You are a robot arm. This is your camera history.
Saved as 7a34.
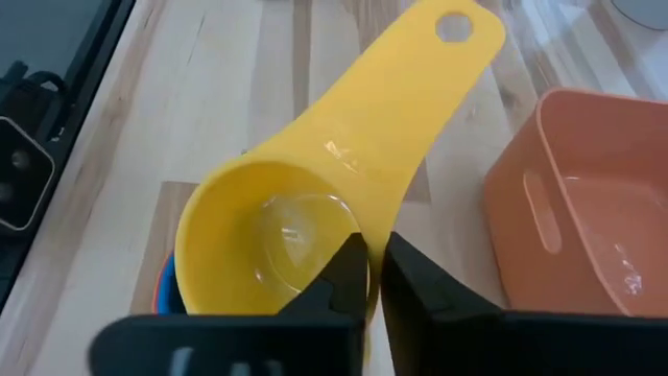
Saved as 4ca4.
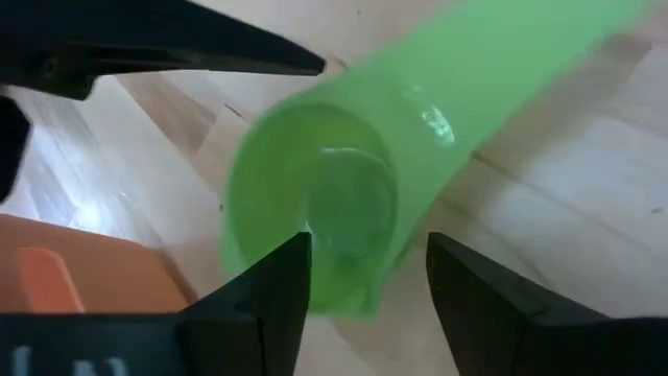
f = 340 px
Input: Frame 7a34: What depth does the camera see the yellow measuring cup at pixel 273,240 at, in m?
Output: 0.12
